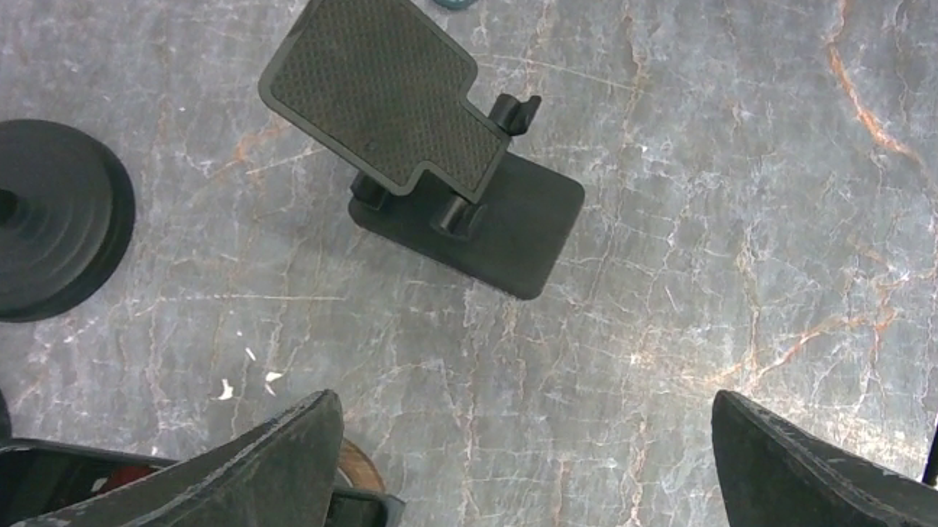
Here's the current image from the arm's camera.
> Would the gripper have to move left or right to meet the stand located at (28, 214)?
Left.
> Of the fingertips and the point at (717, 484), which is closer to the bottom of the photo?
The point at (717, 484).
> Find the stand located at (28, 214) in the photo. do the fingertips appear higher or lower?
Lower.
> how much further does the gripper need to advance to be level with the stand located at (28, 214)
17.5 centimetres.
